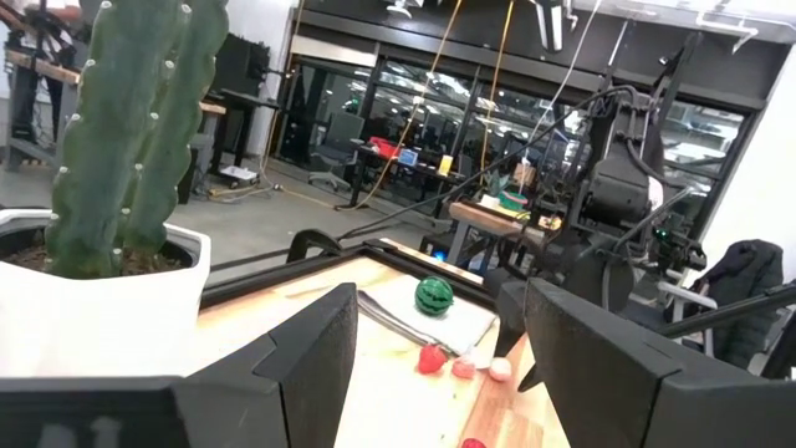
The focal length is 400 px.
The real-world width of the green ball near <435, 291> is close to 2.2 in.
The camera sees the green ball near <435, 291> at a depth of 24.7 in.
